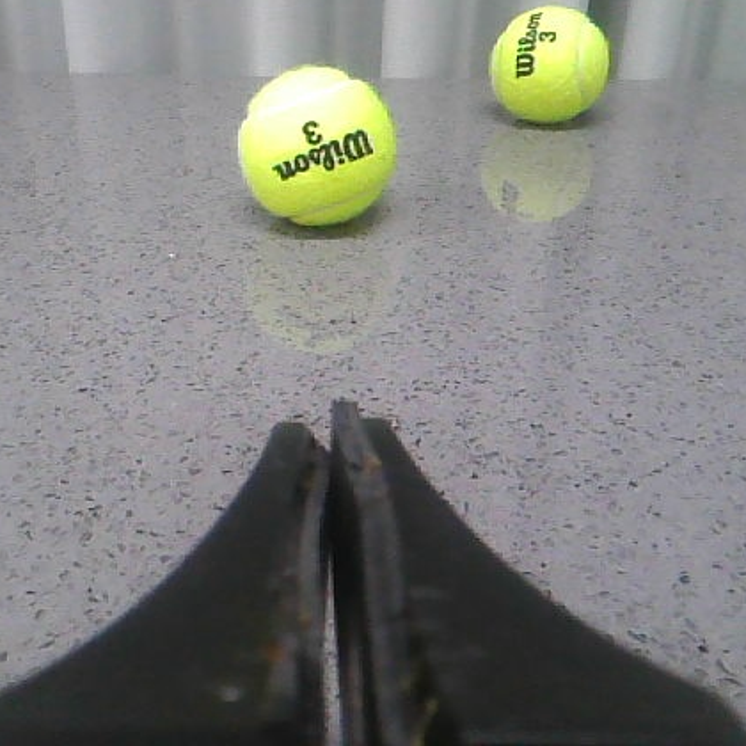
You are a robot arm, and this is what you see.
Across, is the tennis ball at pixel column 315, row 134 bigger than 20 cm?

no

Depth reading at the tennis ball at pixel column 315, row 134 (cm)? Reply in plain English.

The tennis ball at pixel column 315, row 134 appears at a camera distance of 35.1 cm.

